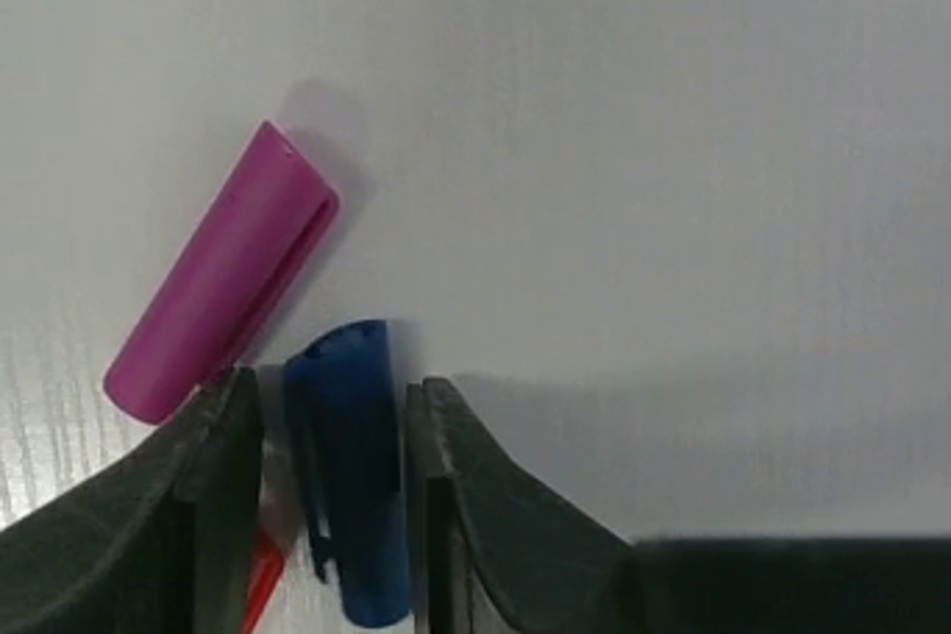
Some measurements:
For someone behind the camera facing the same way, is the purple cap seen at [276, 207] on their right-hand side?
no
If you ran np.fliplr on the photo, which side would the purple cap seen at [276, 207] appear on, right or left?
right
